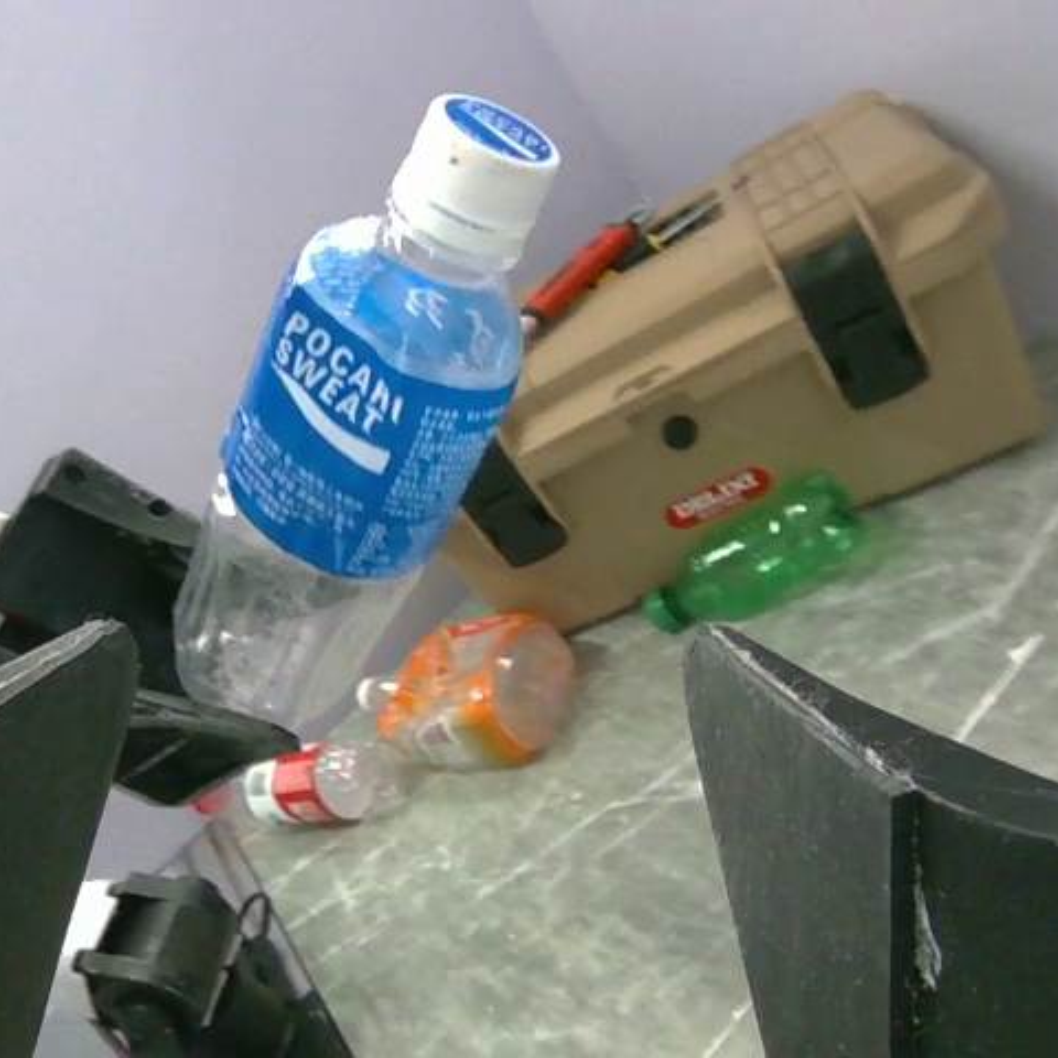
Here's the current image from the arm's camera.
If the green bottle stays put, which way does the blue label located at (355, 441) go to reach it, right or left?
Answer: Right
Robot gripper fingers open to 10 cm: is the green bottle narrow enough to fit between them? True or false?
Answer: True
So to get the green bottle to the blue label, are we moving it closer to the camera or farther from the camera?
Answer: Closer
